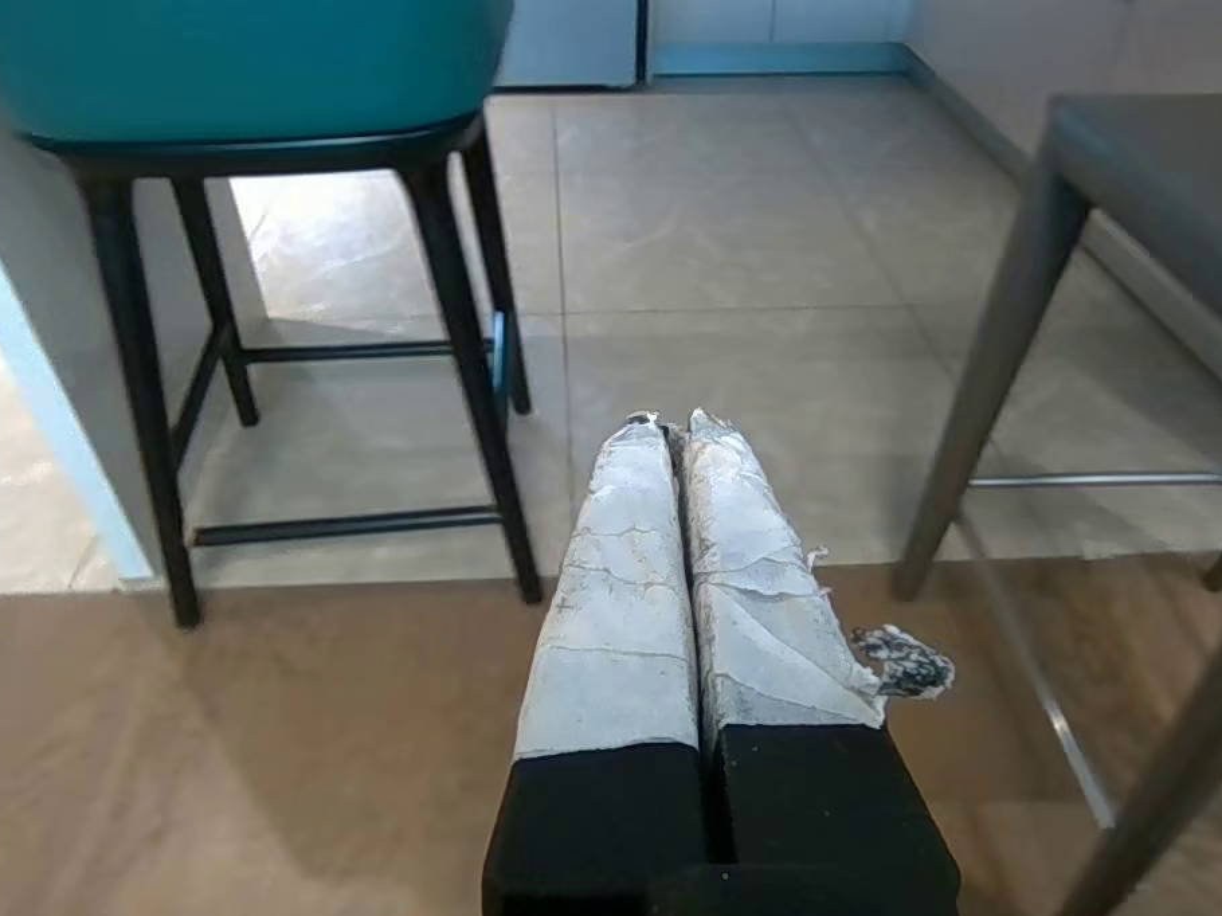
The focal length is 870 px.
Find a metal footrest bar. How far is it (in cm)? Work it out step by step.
Pixel: (474, 515)
Edge pixels: (192, 537), (498, 514)
Apparent size = sqrt((498 - 192)^2 + (537 - 514)^2) = 307 px
Real size ≈ 32.0 cm
Distance = focal length * real size / apparent size = 870 * 32.0 / 307 = 90.7 cm
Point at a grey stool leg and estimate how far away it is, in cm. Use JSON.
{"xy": [1053, 206], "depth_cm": 68.0}
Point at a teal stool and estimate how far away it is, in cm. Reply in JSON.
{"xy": [181, 92], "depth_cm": 59.4}
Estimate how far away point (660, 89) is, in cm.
227.0
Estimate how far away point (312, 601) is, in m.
1.006
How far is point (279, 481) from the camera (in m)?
1.151
